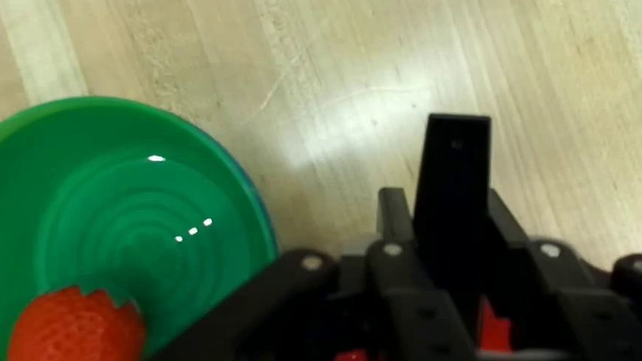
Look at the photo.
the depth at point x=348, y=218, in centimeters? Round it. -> about 22 centimeters
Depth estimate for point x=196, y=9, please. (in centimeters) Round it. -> about 23 centimeters
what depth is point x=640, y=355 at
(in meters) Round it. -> about 0.08 meters
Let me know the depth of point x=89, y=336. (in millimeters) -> about 177 millimeters
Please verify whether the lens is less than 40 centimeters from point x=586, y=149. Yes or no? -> yes
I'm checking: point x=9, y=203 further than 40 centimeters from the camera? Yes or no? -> no
